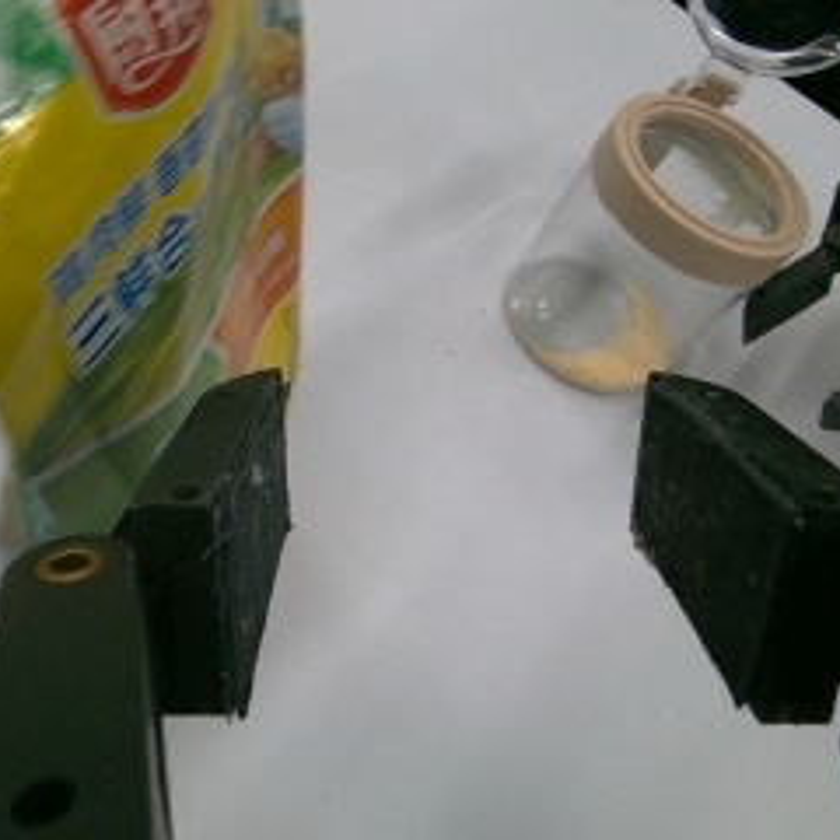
the jar at <673, 225> breadth: 2.8 inches
distance camera to the jar at <673, 225>: 9.8 inches
the jar at <673, 225> real-world length: 4.5 inches
